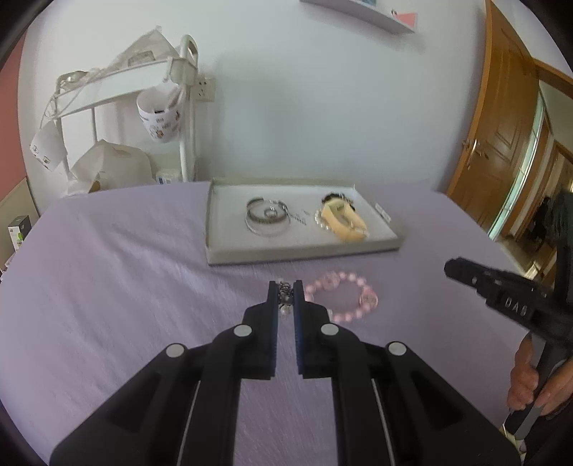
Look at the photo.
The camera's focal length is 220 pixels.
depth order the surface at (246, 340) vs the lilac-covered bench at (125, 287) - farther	the lilac-covered bench at (125, 287)
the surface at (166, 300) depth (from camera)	20.7 centimetres
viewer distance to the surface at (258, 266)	26.7 centimetres
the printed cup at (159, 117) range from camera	30.9 centimetres
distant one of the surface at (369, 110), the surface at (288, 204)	the surface at (369, 110)
